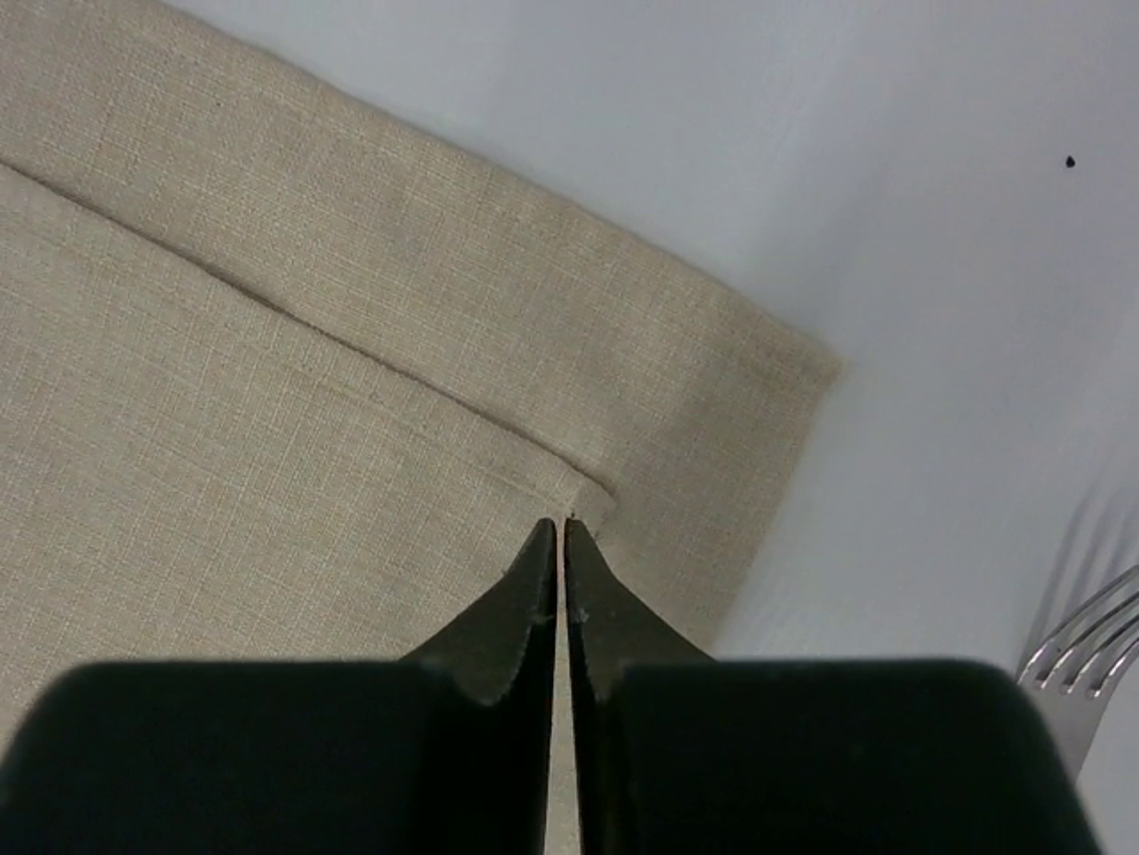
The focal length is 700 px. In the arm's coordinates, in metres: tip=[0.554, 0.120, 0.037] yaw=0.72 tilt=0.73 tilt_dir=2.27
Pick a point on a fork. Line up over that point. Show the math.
Fork: pixel (1074, 672)
Spot straight below the gripper: (556, 501)
Offset right in the image ≈ 0.134 m
Offset up in the image ≈ -0.047 m
Image right, in the arm's axes = (cos(yaw), sin(yaw)) = (cos(0.72), sin(0.72)) = (0.752, 0.659)
Image up, in the arm's axes = (-sin(yaw), cos(yaw)) = (-0.659, 0.752)
Move = offset right × image right + offset up × image up = 0.134 × (0.752, 0.659) + (-0.047) × (-0.659, 0.752) = (0.132, 0.053) m
Goal = tip + move = (0.554, 0.120) + (0.132, 0.053) = (0.686, 0.173) m
Distance to move = √(0.132² + 0.053²) = 0.142 m
Lined up already (within 0.02 m)? 0.142 ≥ 0.02, so no
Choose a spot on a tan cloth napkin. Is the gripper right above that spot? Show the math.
Tan cloth napkin: pixel (314, 351)
Spot straight below the gripper: (556, 501)
Offset right in the image ≈ -0.058 m
Offset up in the image ≈ 0.037 m
Image right, in the arm's axes = (cos(yaw), sin(yaw)) = (cos(0.72), sin(0.72)) = (0.752, 0.659)
Image up, in the arm's axes = (-sin(yaw), cos(yaw)) = (-0.659, 0.752)
Move = offset right × image right + offset up × image up = -0.058 × (0.752, 0.659) + 0.037 × (-0.659, 0.752) = (-0.068, -0.010) m
Goal = tip + move = (0.554, 0.120) + (-0.068, -0.010) = (0.486, 0.110) m
Distance to move = √((-0.068)² + (-0.010)²) = 0.069 m
Lined up (within 0.02 m)? 0.069 ≥ 0.02, so no
